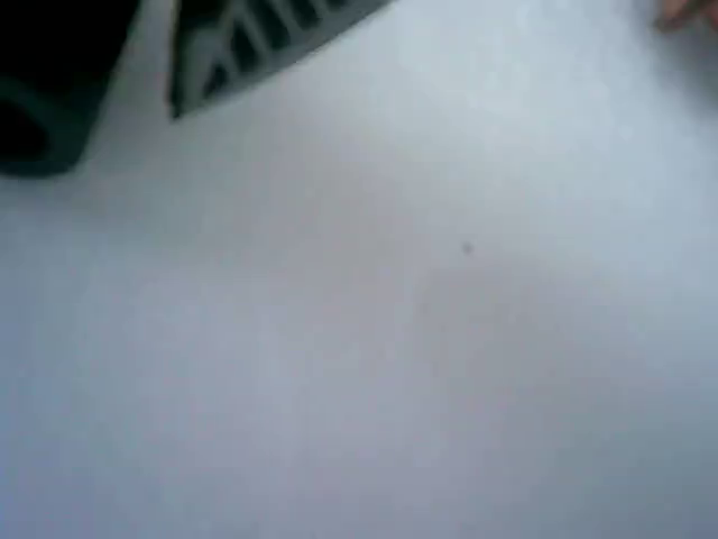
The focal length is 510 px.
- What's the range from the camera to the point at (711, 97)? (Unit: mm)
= 117
